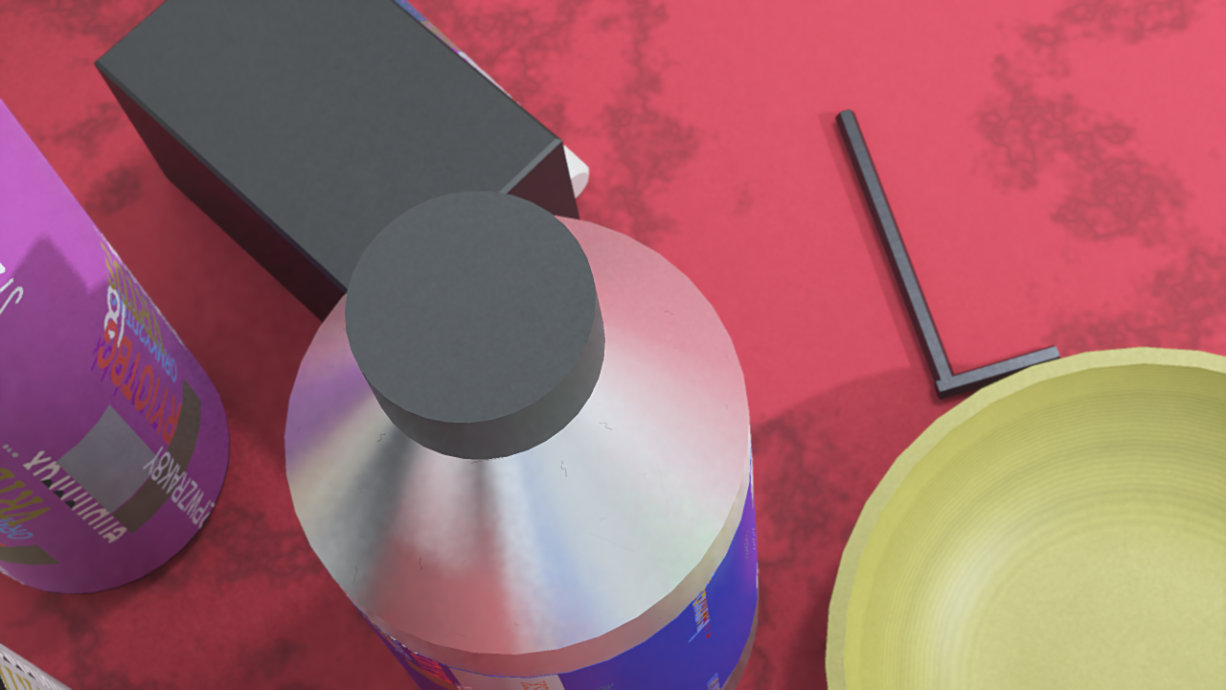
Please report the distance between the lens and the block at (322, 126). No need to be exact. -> 343 millimeters
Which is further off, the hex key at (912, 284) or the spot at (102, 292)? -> the hex key at (912, 284)
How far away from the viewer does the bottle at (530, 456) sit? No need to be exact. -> 240 millimeters
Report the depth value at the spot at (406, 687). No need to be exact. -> 351 millimeters
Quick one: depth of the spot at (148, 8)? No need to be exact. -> 412 millimeters
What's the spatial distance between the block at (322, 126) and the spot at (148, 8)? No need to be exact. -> 90 millimeters
